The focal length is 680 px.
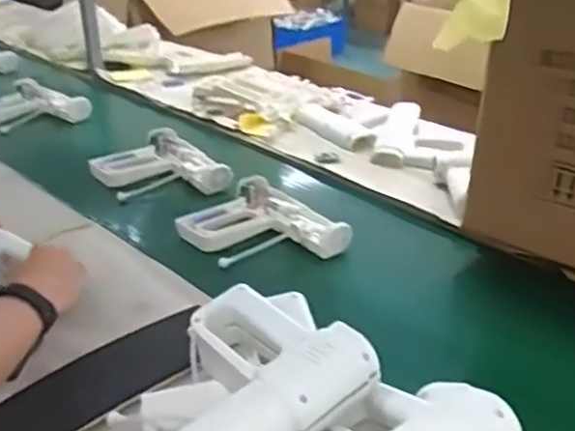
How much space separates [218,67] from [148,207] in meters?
0.733

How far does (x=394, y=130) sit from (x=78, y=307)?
74.4 centimetres

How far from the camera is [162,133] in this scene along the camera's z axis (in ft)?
4.481

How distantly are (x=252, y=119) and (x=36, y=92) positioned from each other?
59.0 cm

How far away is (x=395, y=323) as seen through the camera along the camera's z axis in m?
0.924

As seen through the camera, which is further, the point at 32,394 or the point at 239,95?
the point at 239,95

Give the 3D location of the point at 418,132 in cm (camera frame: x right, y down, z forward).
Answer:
(26.1, -16.2, 135.9)

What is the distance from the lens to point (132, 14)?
94.52 inches

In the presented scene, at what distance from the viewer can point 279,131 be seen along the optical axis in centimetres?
143.3

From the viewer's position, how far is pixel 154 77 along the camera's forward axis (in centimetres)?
187.0

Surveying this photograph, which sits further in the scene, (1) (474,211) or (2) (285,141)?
(2) (285,141)

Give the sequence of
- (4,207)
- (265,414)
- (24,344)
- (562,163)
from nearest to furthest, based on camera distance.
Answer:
(265,414) < (24,344) < (562,163) < (4,207)

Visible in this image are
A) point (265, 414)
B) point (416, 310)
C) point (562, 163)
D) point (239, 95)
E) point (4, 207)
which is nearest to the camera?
point (265, 414)

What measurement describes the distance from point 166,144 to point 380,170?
416mm

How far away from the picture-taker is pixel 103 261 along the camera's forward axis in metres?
0.896

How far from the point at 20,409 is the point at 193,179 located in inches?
22.61

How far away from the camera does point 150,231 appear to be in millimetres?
1195

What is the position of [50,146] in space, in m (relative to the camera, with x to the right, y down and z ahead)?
(-0.510, -0.147, 1.502)

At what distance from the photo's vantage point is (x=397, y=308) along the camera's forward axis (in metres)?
0.942

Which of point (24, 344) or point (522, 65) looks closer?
point (24, 344)

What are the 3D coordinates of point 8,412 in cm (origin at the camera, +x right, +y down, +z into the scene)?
(-29.4, 20.8, 70.7)

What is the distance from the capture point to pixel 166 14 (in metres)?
2.477

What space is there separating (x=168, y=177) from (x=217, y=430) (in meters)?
0.764
